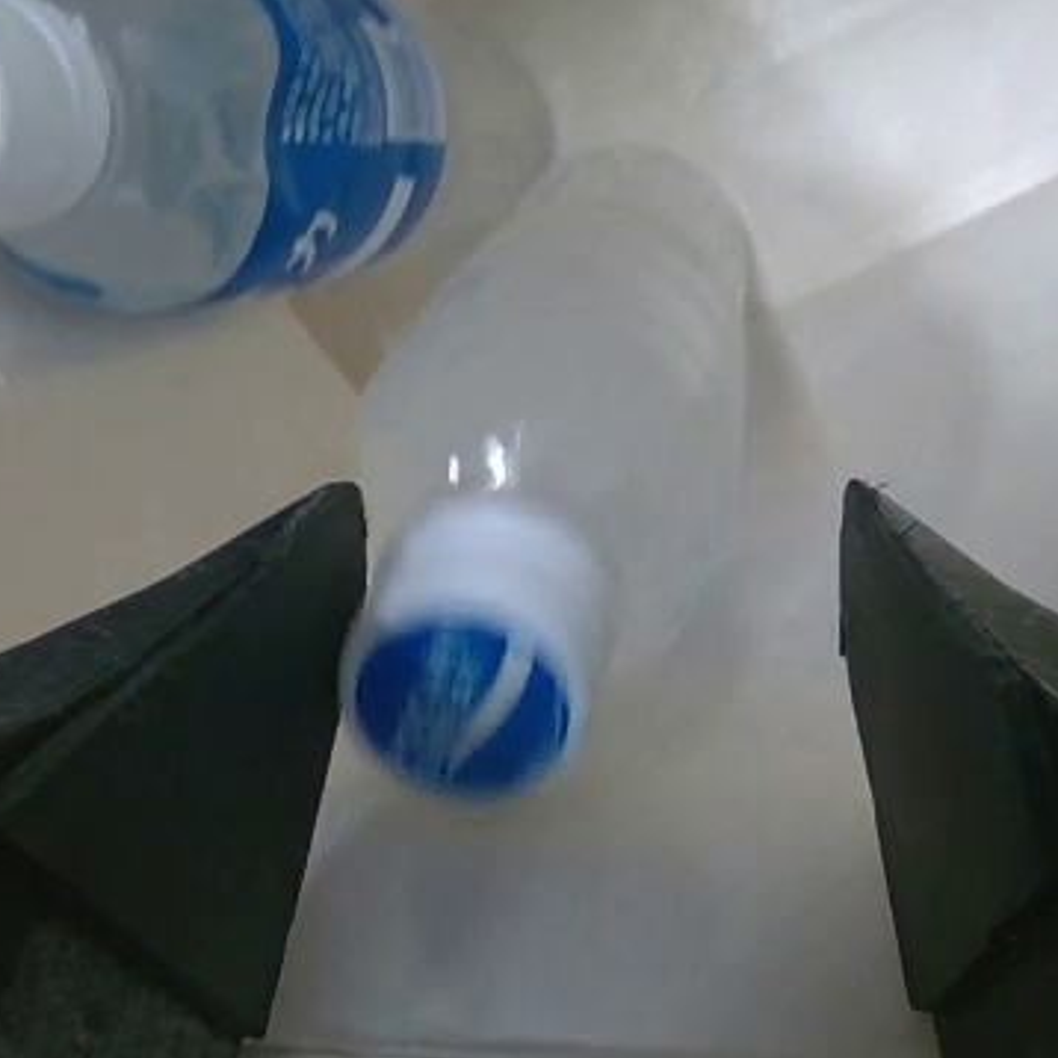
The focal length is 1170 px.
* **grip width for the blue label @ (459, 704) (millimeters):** 23
